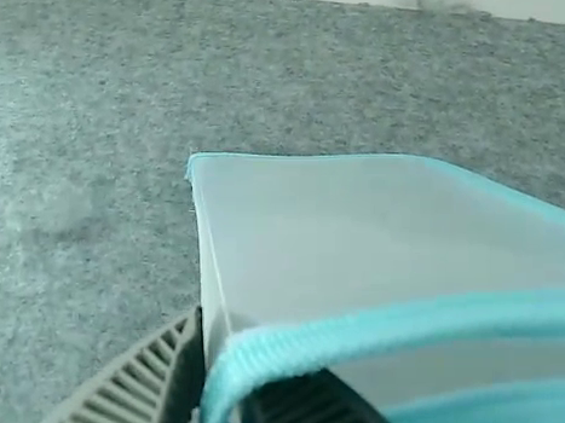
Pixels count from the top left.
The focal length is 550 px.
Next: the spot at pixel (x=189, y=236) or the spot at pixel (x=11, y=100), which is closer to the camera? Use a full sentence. Of the spot at pixel (x=189, y=236) and the spot at pixel (x=11, y=100), the shallower in depth is the spot at pixel (x=189, y=236).
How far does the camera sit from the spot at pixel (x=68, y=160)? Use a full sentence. The camera sees the spot at pixel (x=68, y=160) at a depth of 11.0 inches.
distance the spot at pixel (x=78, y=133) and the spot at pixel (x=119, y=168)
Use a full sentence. The straight-line distance between the spot at pixel (x=78, y=133) and the spot at pixel (x=119, y=168) is 1.3 inches.
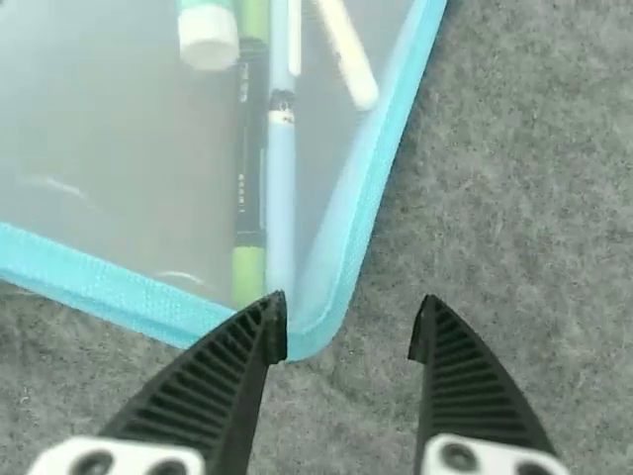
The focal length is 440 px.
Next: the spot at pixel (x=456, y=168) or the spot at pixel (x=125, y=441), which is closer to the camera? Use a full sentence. Of the spot at pixel (x=456, y=168) and the spot at pixel (x=125, y=441), the shallower in depth is the spot at pixel (x=125, y=441).
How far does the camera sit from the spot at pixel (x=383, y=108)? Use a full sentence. The camera sees the spot at pixel (x=383, y=108) at a depth of 8.0 inches.
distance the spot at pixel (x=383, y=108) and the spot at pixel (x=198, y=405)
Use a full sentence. The straight-line distance between the spot at pixel (x=383, y=108) and the spot at pixel (x=198, y=405) is 6.1 inches.
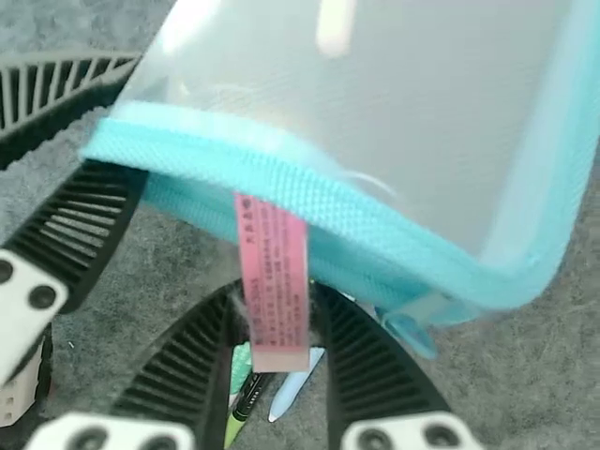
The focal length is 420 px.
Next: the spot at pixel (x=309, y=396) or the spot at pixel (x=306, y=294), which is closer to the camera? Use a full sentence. Of the spot at pixel (x=309, y=396) and the spot at pixel (x=306, y=294), the shallower in depth is the spot at pixel (x=306, y=294).
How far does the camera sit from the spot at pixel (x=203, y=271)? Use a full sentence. The camera sees the spot at pixel (x=203, y=271) at a depth of 9.7 inches.
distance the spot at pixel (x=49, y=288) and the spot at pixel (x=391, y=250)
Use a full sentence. The straight-line distance between the spot at pixel (x=49, y=288) and the spot at pixel (x=391, y=250) is 3.4 inches.
